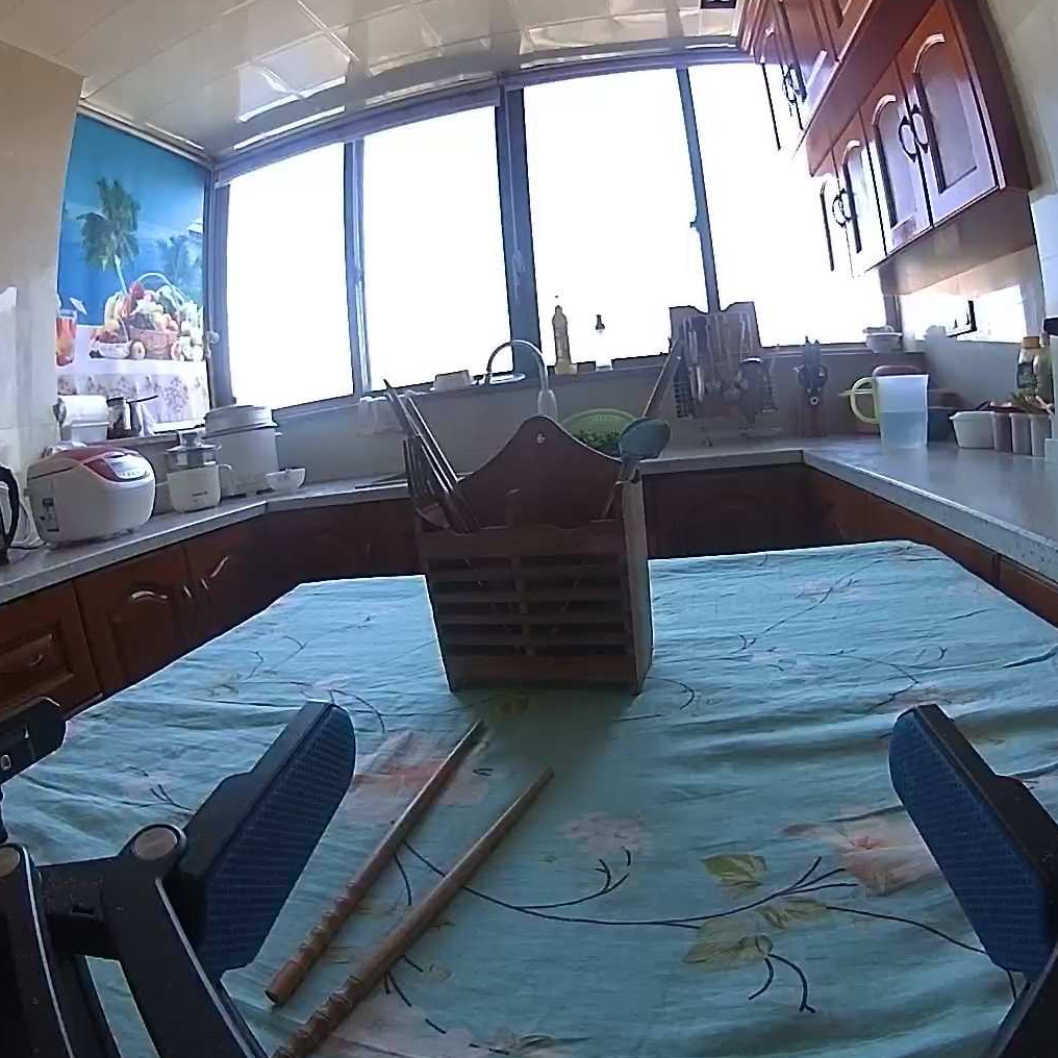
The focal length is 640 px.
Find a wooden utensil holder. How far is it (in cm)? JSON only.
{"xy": [544, 597], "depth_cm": 41.3}
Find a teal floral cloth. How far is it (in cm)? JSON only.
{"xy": [718, 945], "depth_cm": 18.7}
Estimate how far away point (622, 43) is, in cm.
183.5
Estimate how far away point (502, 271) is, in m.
2.119
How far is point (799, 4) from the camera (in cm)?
122.5
